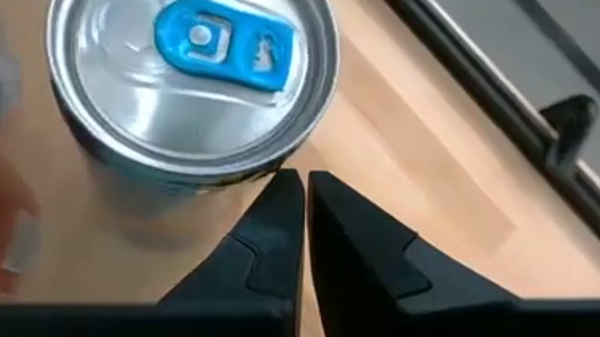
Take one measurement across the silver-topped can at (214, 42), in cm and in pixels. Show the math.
Actual size ≈ 6.3 cm
Edge pixels: (57, 95), (328, 5)
Size in the image = √((328 - 57)² + (95 - 5)²) = 286 px
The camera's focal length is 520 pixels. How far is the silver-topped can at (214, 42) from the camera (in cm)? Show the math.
Depth = focal length × actual size / size in the image = 520 × 6.3 / 286 = 11.5 cm
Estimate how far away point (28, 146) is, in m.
0.22
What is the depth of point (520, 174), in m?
0.43
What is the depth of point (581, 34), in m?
1.63
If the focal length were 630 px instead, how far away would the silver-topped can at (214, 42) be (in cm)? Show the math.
Depth = focal length × actual size / size in the image = 630 × 6.3 / 286 = 13.9 cm
